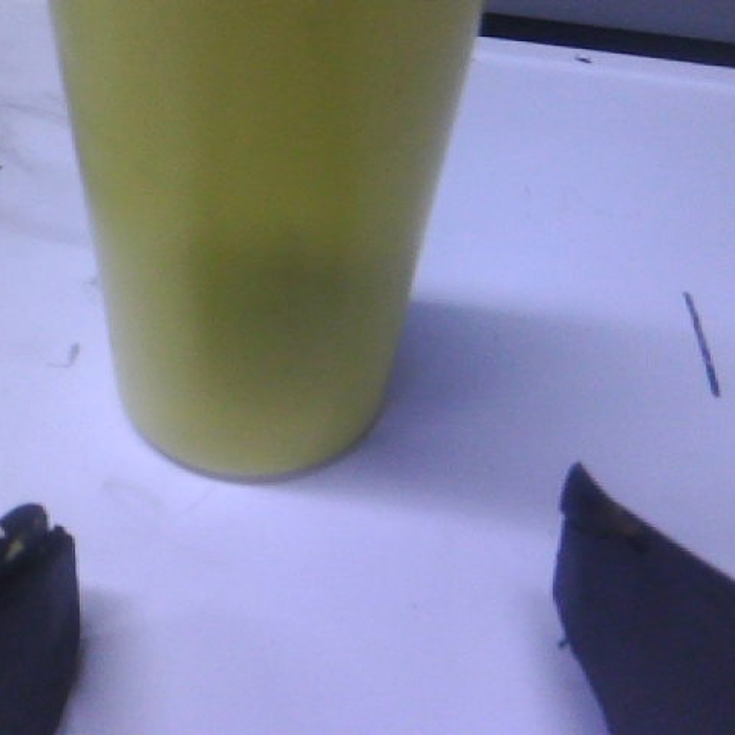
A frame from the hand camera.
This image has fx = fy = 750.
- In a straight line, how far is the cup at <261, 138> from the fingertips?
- 0.063 meters
